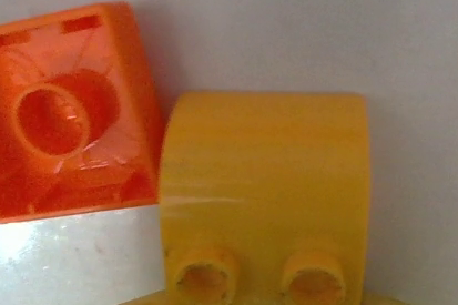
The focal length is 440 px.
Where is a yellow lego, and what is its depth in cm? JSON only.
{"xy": [264, 172], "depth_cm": 6.5}
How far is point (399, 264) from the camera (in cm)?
8.6
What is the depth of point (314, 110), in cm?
6.9
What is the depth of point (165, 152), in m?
0.066
